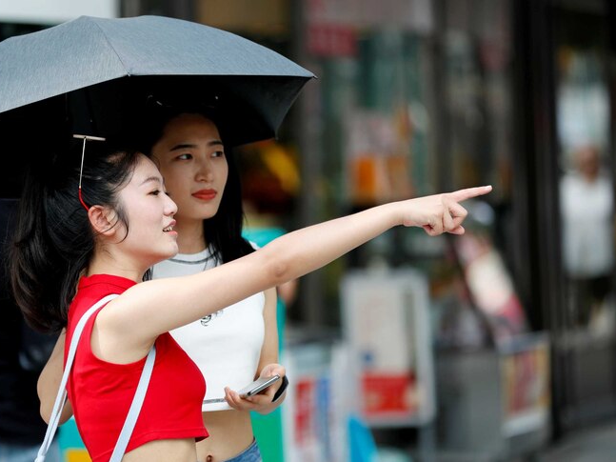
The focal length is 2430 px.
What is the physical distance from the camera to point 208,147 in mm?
5533

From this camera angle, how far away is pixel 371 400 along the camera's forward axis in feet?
44.2

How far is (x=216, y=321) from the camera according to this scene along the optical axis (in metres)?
5.68

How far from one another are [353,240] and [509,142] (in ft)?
40.4

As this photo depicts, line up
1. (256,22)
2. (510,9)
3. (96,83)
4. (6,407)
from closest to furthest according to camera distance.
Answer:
(96,83), (6,407), (256,22), (510,9)

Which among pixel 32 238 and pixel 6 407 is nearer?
pixel 32 238

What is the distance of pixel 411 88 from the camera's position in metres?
15.6

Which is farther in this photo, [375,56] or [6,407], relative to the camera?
[375,56]

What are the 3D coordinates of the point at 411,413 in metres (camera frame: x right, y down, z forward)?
(0.57, 1.01, 13.45)

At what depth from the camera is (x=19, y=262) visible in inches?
200

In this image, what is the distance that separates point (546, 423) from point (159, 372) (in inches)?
471

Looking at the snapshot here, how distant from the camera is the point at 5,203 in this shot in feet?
20.7

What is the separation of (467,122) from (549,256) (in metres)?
1.32

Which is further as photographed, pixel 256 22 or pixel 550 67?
pixel 550 67

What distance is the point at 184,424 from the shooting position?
15.5 ft

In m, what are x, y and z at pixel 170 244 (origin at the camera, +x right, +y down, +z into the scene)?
(-0.28, 0.03, 4.88)

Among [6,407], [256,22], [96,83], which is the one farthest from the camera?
[256,22]

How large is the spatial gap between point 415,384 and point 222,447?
307 inches

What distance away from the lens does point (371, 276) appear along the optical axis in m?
13.6

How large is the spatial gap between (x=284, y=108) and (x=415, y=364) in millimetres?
7711

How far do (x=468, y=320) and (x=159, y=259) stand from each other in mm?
10036

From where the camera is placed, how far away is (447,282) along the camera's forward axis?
1519cm

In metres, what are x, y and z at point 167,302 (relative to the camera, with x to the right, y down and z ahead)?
(-0.26, 0.13, 4.52)
